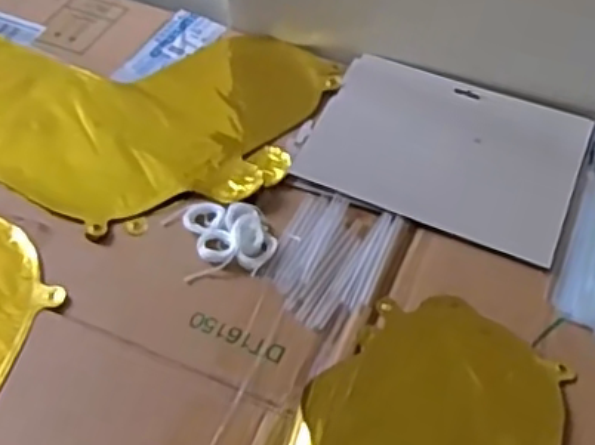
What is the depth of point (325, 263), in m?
0.56
